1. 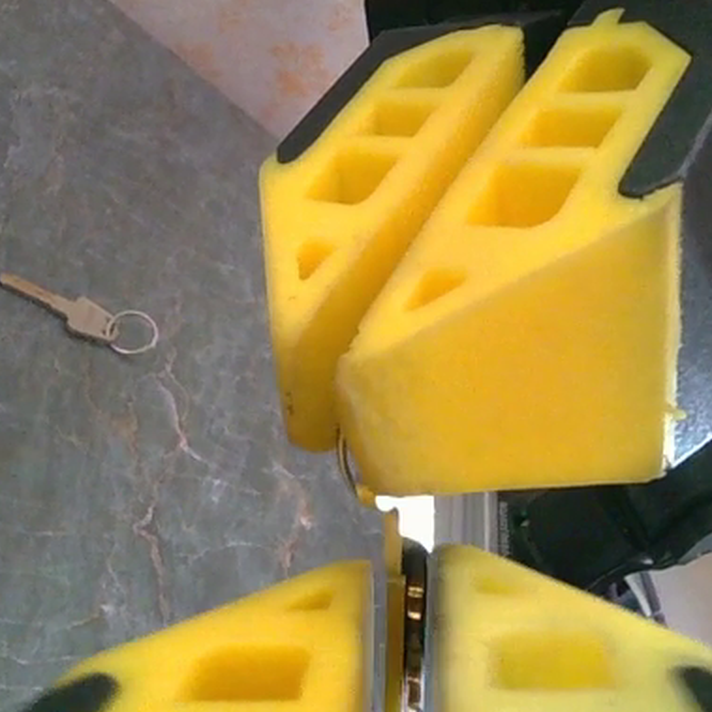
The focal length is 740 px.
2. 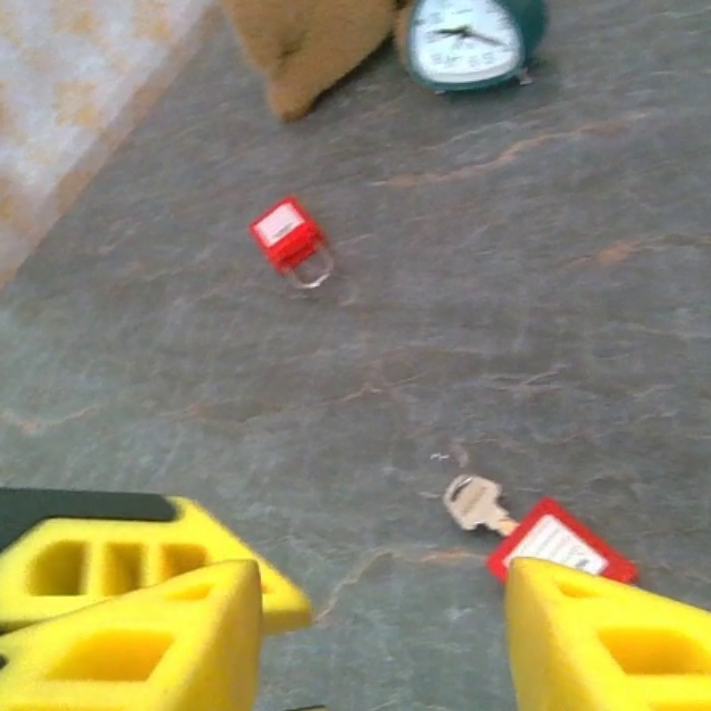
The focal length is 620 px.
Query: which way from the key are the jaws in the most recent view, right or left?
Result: left
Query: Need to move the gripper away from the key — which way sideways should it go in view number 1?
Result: right
